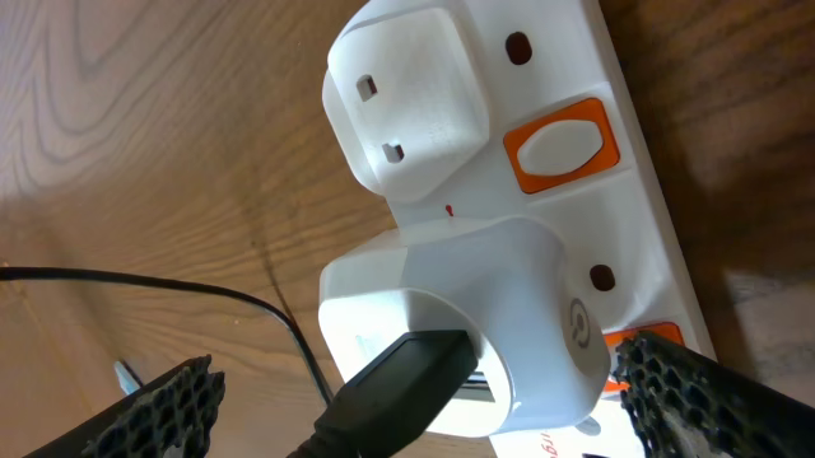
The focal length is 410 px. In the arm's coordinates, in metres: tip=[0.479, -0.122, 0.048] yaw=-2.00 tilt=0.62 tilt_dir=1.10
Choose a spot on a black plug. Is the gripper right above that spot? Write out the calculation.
Black plug: at (395, 375)
Going straight down, the gripper lands at: (506, 275)
Error right in the image ~ 0.010 m (as if seen from straight overhead; perspective puts the point's pixel left of the landing spot)
Error up in the image ~ 0.019 m (as if seen from straight overhead; perspective puts the point's pixel below the landing spot)
Image right, in the arm's axes = (cos(yaw), sin(yaw)) = (cos(-2.00), sin(-2.00)) = (-0.416, -0.909)
Image up, in the arm's axes = (-sin(yaw), cos(yaw)) = (0.909, -0.416)
Move = error right * image right + error up * image up = 0.010 * (-0.416, -0.909) + 0.019 * (0.909, -0.416) = (0.013, -0.017) m
Target = tip + move = (0.479, -0.122) + (0.013, -0.017) = (0.492, -0.139) m
Length of the move = sqrt(0.013**2 + (-0.017)**2) = 0.021 m
Lined up (within 0.02 m)? 0.021 >= 0.02, so no
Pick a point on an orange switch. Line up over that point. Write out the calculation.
Orange switch: at (560, 143)
Going straight down, the gripper lands at: (506, 275)
Error right in the image ~ 0.018 m
Error up in the image ~ 0.051 m
Image right, in the arm's axes = (cos(yaw), sin(yaw)) = (cos(-2.00), sin(-2.00)) = (-0.416, -0.909)
Image up, in the arm's axes = (-sin(yaw), cos(yaw)) = (0.909, -0.416)
Move = error right * image right + error up * image up = 0.018 * (-0.416, -0.909) + 0.051 * (0.909, -0.416) = (0.039, -0.038) m
Target = tip + move = (0.479, -0.122) + (0.039, -0.038) = (0.518, -0.160) m
Length of the move = sqrt(0.039**2 + (-0.038)**2) = 0.054 m
Lined up before the move (within 0.02 m)? 0.054 >= 0.02, so no
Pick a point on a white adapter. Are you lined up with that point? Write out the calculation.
White adapter: at (510, 305)
Going straight down, the gripper lands at: (506, 275)
Error right in the image ~ 0.022 m
Error up in the image ~ 0.027 m (as if seen from straight overhead; perspective puts the point's pixel below the landing spot)
Image right, in the arm's axes = (cos(yaw), sin(yaw)) = (cos(-2.00), sin(-2.00)) = (-0.416, -0.909)
Image up, in the arm's axes = (-sin(yaw), cos(yaw)) = (0.909, -0.416)
Move = error right * image right + error up * image up = 0.022 * (-0.416, -0.909) + 0.027 * (0.909, -0.416) = (0.015, -0.031) m
Target = tip + move = (0.479, -0.122) + (0.015, -0.031) = (0.494, -0.153) m
Length of the move = sqrt(0.015**2 + (-0.031)**2) = 0.034 m
Lined up (within 0.02 m)? 0.034 >= 0.02, so no
